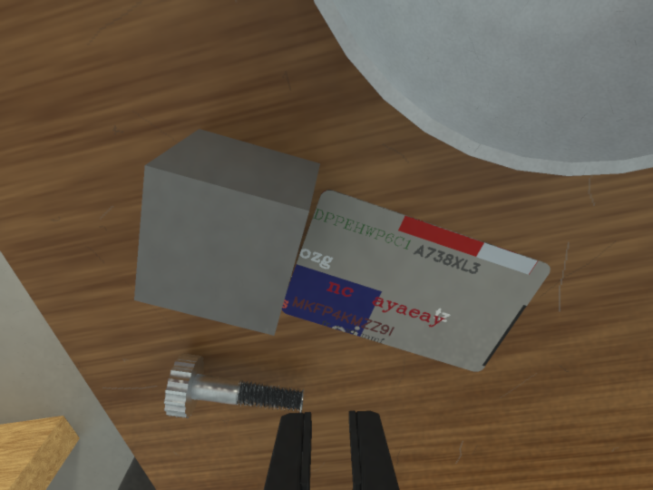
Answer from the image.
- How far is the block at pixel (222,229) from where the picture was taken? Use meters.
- 0.107 meters
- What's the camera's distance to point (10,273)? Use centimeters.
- 125.2 centimeters
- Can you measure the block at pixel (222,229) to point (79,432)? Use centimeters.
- 183.1 centimeters
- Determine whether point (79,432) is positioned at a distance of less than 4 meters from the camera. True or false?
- True
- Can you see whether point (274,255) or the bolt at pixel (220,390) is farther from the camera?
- The bolt at pixel (220,390)
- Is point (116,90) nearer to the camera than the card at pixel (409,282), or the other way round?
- Point (116,90)
